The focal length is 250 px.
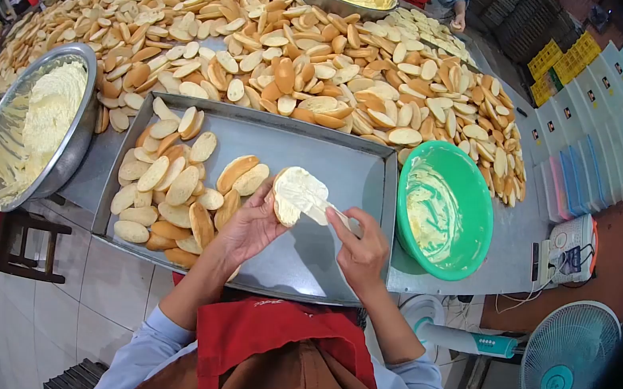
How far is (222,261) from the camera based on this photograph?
33.0 centimetres

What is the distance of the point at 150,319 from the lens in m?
0.28

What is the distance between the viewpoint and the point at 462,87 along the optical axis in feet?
2.19

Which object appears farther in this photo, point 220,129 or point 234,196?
point 220,129

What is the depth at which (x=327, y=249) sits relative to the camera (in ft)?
1.65

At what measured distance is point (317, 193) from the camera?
347mm

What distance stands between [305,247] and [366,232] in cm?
19.7

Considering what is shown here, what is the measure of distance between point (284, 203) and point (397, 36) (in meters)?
0.70

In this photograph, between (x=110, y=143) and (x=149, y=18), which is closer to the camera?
(x=110, y=143)

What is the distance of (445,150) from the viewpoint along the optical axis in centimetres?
54.2

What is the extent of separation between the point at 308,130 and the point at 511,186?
2.452 feet

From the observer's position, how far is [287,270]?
0.49 meters

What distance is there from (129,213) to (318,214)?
0.37m

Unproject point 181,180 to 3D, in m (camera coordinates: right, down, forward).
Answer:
(-0.241, -0.024, 0.410)

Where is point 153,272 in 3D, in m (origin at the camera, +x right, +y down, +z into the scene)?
(-0.707, 0.380, 0.915)

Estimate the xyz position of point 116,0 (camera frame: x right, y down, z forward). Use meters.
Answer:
(-0.723, -0.735, 0.477)

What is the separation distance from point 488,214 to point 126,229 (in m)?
0.84

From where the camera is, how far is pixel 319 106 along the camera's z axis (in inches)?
21.64

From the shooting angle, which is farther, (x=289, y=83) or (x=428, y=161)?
(x=428, y=161)

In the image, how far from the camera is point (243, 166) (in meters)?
0.49

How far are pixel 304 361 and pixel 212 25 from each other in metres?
0.83
